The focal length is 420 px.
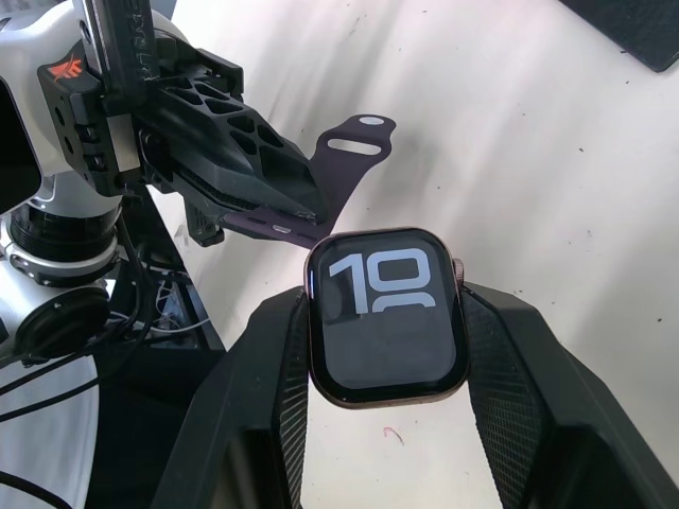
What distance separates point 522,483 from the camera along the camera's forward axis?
0.07 meters

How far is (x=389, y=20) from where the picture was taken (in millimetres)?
223

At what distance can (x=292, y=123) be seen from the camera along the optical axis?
28.4 cm

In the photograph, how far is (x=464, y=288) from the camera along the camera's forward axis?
97 millimetres

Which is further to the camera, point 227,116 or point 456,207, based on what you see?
point 456,207

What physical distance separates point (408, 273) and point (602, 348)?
70 millimetres

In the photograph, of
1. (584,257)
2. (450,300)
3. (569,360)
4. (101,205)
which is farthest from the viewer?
(101,205)

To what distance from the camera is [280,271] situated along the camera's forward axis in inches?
10.31

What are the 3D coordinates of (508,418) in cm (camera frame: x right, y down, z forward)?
(2.8, 2.8, 6.9)

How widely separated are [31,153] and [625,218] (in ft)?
0.69

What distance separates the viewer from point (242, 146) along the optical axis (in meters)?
0.12

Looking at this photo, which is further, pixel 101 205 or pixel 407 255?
pixel 101 205

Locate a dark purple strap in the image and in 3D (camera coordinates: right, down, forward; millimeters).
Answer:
[338, 170], at (-2, -32, 159)

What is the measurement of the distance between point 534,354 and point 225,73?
0.551 ft

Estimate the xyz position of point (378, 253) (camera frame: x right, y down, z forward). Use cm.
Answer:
(0.9, 0.0, 10.1)

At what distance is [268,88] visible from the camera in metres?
0.32

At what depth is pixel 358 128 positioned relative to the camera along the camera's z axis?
186mm

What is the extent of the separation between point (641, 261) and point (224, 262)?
0.28 meters
